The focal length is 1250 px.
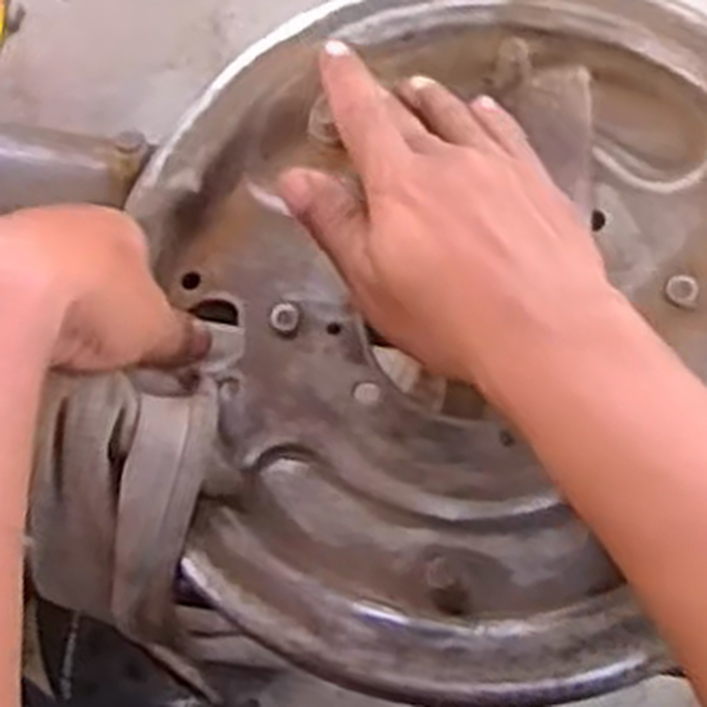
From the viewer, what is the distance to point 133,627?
0.492 meters

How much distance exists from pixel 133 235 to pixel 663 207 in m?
0.208

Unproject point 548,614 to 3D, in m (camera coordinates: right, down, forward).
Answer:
(0.069, 0.093, 0.439)

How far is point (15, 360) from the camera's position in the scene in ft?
1.251

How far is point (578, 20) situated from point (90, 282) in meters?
0.238

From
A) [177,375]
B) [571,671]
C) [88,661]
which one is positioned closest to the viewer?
[571,671]

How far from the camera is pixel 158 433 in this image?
1.498 ft

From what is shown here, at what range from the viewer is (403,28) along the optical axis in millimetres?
530

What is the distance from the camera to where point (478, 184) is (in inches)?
17.40

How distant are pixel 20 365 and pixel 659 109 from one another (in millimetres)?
280

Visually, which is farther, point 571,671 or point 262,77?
point 262,77

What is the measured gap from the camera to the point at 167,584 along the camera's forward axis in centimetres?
47.4

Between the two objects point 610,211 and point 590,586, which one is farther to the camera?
point 610,211

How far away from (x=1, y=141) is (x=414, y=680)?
29.0cm

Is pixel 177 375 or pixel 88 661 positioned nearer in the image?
pixel 177 375

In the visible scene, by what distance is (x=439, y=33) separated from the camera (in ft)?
1.750

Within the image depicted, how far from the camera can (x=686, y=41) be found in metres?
0.506

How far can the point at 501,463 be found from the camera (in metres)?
0.470

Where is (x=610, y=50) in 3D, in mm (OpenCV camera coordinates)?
(106, -125, 514)

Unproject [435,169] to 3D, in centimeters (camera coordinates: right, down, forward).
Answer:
(3.0, -6.7, 45.1)

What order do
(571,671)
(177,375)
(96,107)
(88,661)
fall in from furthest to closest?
1. (96,107)
2. (88,661)
3. (177,375)
4. (571,671)

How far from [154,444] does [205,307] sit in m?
0.078

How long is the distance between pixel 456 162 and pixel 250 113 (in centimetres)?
11.7
